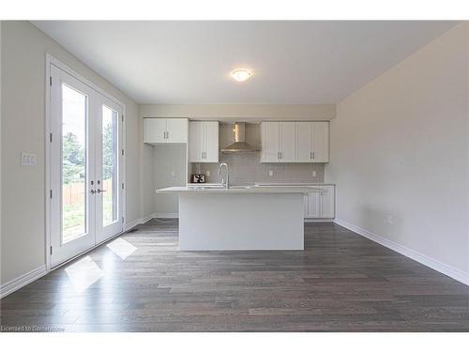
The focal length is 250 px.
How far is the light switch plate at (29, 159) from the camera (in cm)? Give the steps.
Opposite edges: (21, 159), (36, 159)
Physical span ≈ 14.7 cm
Span in pixels = 36 - 21 = 15 px
Distance = focal length * physical span / span in pixels = 250 * 14.7 / 15 = 245.0 cm
